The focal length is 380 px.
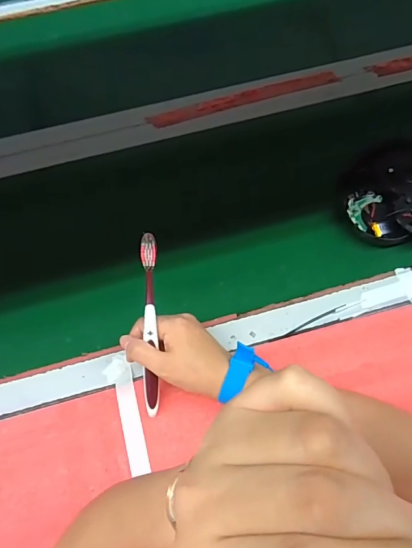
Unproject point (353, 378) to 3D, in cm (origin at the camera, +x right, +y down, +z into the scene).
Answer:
(16.0, 11.4, 38.4)

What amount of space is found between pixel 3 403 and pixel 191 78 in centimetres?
73.5

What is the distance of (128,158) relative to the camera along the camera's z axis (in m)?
0.88

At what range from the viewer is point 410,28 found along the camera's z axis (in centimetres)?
64.9

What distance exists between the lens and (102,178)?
877mm

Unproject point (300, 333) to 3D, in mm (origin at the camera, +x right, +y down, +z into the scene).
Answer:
(109, 69, 415)

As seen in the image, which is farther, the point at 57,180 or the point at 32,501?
the point at 57,180

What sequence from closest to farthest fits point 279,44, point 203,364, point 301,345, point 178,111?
point 203,364 < point 301,345 < point 178,111 < point 279,44

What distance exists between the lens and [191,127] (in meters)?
0.59

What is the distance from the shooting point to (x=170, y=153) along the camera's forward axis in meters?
0.90

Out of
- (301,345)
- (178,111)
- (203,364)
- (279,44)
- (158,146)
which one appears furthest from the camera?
(158,146)

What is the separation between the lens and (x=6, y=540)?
358mm

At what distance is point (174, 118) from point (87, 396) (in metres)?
0.42

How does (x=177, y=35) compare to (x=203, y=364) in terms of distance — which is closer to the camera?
(x=203, y=364)

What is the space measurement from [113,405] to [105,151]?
0.38 m

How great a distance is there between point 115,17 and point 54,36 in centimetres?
12.5

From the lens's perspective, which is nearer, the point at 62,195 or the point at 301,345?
the point at 301,345

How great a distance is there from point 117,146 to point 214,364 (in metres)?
0.39

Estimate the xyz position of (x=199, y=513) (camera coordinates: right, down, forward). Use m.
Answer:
(-0.002, 0.072, 0.107)

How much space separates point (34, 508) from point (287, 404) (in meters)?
0.37

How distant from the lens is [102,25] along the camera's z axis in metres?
0.81

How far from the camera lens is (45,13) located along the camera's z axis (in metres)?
0.79

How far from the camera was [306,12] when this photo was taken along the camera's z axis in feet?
2.43
